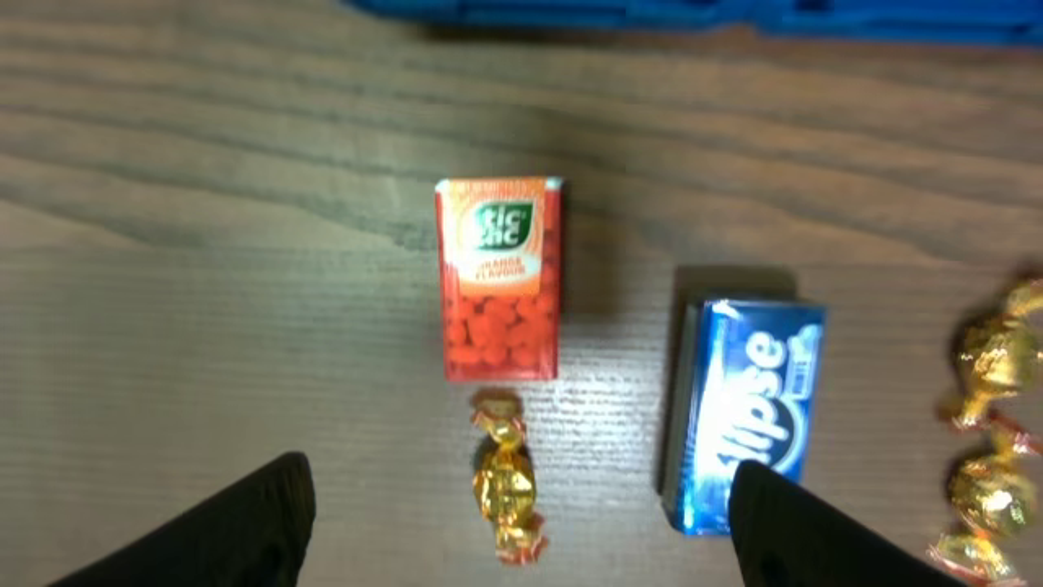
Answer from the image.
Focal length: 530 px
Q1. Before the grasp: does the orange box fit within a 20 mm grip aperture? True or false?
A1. false

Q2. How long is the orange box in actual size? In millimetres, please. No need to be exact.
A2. roughly 63 mm

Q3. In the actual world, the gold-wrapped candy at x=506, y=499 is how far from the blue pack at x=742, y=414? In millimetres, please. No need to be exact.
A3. roughly 81 mm

